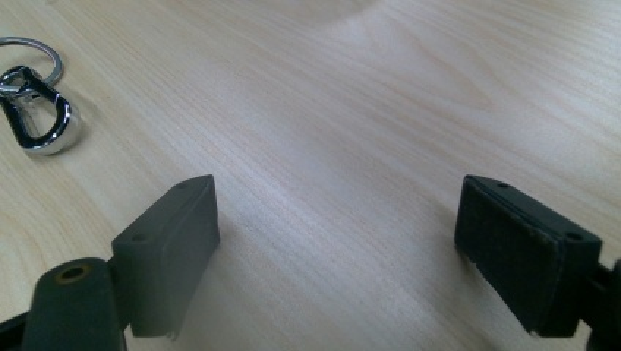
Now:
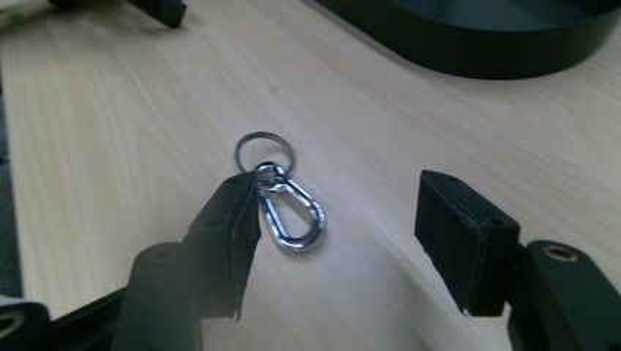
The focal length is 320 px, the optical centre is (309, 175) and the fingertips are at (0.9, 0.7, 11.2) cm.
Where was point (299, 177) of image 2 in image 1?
[65, 83]
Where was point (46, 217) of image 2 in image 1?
out of view
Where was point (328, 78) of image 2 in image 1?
out of view
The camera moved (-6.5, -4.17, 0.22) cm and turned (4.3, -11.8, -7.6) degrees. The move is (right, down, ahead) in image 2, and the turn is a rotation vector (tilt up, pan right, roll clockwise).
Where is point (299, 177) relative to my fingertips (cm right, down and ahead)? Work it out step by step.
Match in image 1: (65, 83)
Lens distortion: small
Without the rotation = (65, 83) rotated by (-4.3, 11.8, 7.6) degrees = (170, 94)
Disparity in x = 170 − 299 = -129 px
Pixels from centre = 170 − 309 = -139 px
Depth = (focal length × move right − pixels from centre × move ahead) / disparity = (320 × (-6.5) − (-139) × 0.22) / (-129) = (-2080 − (-30.58)) / (-129) = -2049.42 / (-129) = 15.9 cm
Right of the camera = (x − centre x) × depth / focal length = (299 − 309) × 15.9 / 320 = -0.5 cm
Down from the camera = (y − centre y) × depth / focal length = (177 − 175) × 15.9 / 320 = 0.1 cm
Offset = (right, down, depth) − fingertips = (-0.5, 0.1, 15.9) − (0.9, 0.7, 11.2) = (-1.4, -0.6, 4.7) cm
Between the fingers? no
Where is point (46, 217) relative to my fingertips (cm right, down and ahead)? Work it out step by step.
Match in image 1: out of view, so can't triangulate
Depth by eye ≈ 16.0 cm
Right of the camera ≈ -13.4 cm
Down from the camera ≈ 2.1 cm
Offset = (right, down, depth) − fingertips = (-13.4, 2.1, 16.0) − (0.9, 0.7, 11.2) = (-14.3, 1.4, 4.8) cm
Between the fingers? no
